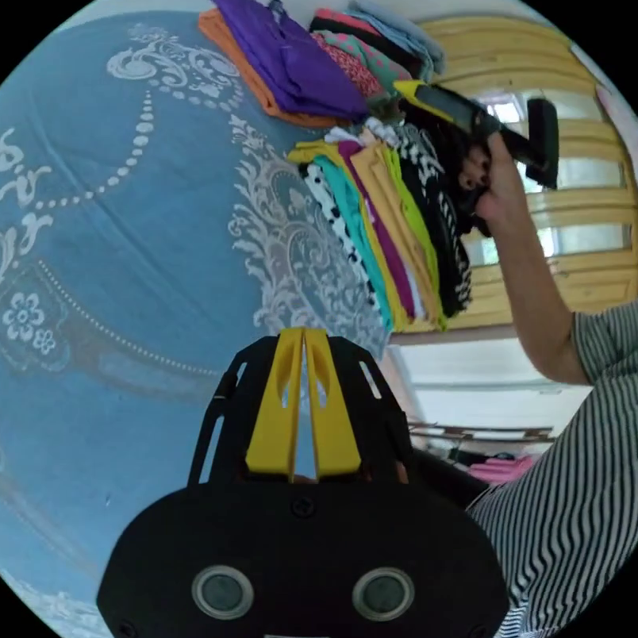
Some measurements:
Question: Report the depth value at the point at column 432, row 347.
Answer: 195.2 centimetres

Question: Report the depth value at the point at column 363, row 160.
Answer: 34.9 centimetres

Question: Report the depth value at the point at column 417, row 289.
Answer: 46.7 centimetres

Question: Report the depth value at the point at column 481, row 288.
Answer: 148.4 centimetres

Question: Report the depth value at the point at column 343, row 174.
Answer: 38.2 centimetres

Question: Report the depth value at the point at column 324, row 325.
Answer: 37.5 centimetres

